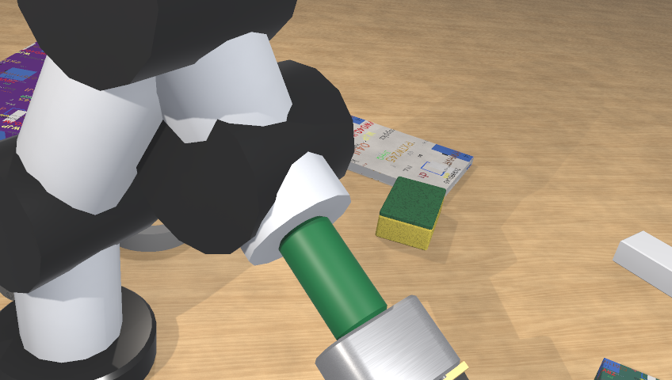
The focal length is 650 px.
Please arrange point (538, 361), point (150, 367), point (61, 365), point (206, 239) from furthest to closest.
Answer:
point (538, 361) > point (150, 367) > point (61, 365) > point (206, 239)

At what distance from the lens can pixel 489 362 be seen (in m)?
0.65

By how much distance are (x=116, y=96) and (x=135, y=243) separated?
1.241ft

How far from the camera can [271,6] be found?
375 mm

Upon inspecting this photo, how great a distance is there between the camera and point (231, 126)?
1.295ft

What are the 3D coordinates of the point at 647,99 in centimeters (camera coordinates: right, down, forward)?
(68.4, -19.9, 143.8)

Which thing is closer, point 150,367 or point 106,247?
point 106,247

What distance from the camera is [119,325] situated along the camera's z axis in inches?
22.33

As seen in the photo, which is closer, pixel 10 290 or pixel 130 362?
pixel 10 290

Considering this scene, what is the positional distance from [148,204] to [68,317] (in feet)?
0.36

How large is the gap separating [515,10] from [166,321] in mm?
1681

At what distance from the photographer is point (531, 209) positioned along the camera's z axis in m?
0.94

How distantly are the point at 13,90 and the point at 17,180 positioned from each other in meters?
0.55

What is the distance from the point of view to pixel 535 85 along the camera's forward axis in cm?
141.8

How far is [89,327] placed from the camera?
530 millimetres

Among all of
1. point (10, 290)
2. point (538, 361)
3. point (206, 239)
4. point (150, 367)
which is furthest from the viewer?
point (538, 361)

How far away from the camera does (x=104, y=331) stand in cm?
54.4

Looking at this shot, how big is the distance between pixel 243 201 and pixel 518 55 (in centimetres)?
133.7

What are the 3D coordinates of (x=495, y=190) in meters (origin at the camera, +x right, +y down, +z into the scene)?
(0.238, 0.001, 0.974)

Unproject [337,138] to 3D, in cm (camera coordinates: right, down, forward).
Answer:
(0.1, -3.7, 46.8)

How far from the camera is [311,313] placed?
2.239 ft

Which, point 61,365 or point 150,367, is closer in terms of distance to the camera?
point 61,365

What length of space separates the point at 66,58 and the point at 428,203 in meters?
0.56
